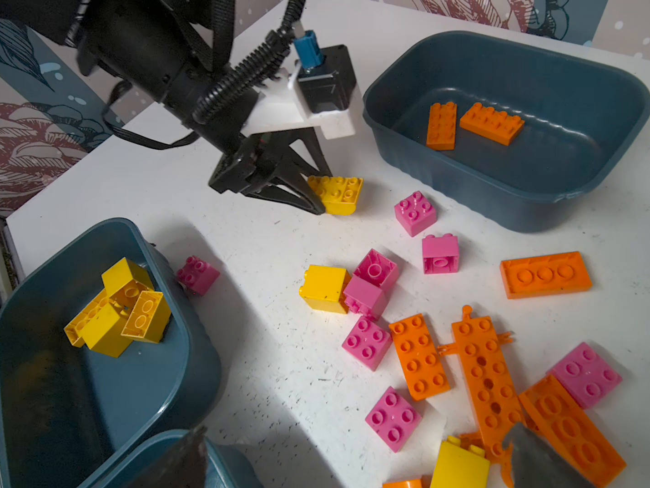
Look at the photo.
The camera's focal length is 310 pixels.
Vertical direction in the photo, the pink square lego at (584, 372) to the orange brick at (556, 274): up.
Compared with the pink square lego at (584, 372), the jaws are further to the left in the image.
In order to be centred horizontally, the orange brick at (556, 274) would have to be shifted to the left.
